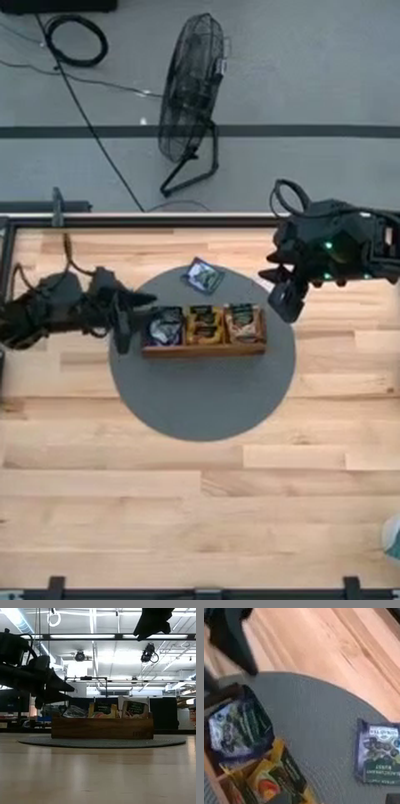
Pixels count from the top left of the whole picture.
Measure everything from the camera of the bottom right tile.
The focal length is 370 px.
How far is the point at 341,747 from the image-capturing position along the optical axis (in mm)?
419

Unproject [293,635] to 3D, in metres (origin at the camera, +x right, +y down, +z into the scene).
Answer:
(-0.011, -0.093, 0.511)

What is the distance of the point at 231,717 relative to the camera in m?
0.374

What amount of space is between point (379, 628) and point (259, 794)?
29.1cm

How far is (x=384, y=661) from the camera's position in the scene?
0.483 meters

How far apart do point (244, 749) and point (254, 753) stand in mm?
12

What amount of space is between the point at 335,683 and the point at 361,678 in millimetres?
34

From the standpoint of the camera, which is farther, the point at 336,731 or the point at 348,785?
the point at 336,731

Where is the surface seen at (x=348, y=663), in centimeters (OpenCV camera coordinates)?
(6.0, -5.4, 48.3)

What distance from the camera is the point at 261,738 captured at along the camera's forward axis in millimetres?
358

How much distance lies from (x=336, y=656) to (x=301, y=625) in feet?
0.232

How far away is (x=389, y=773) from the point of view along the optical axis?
396 mm

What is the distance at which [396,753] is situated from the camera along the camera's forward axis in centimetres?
40.5

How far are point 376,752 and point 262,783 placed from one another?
5.38 inches

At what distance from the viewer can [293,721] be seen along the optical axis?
43.9 cm

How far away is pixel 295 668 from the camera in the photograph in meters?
0.482

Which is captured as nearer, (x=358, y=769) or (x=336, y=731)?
(x=358, y=769)

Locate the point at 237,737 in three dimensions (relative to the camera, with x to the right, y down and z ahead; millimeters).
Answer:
(-64, 32, 368)

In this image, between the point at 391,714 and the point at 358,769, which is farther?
the point at 391,714

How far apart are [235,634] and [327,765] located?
17.0 cm

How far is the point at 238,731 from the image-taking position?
369 millimetres
